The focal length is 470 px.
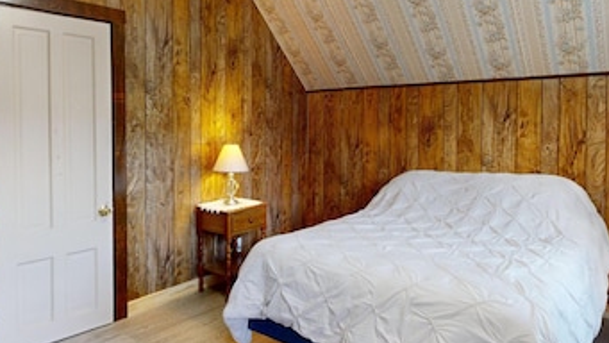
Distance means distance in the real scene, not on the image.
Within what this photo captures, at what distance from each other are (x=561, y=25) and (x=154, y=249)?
3202 millimetres

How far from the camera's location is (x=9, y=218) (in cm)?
264

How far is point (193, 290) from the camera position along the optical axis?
3835 millimetres

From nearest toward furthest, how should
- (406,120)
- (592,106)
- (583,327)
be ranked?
(583,327) < (592,106) < (406,120)

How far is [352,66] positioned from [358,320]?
2577mm

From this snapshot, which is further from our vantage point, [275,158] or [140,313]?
[275,158]

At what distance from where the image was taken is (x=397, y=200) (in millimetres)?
3802

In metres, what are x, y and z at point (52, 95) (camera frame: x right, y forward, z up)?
(-1.56, 2.76, 0.47)

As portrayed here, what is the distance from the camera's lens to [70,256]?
9.64 feet

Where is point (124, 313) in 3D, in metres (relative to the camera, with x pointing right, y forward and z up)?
(-1.25, 3.26, -0.96)

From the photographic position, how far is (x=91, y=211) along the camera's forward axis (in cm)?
303

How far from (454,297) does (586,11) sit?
2.13m

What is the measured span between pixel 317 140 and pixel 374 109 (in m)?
0.72

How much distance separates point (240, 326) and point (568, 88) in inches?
111

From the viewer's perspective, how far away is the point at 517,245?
2.91m

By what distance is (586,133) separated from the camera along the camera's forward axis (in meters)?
3.53

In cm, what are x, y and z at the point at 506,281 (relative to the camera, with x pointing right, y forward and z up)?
(85, 219, -46)

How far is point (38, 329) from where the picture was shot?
2.83 metres

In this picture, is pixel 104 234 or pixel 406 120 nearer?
pixel 104 234

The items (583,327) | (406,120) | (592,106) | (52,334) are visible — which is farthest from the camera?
(406,120)

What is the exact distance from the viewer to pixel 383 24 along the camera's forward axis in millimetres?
3700

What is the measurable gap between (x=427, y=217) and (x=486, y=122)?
959 millimetres

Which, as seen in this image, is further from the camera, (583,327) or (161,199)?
(161,199)
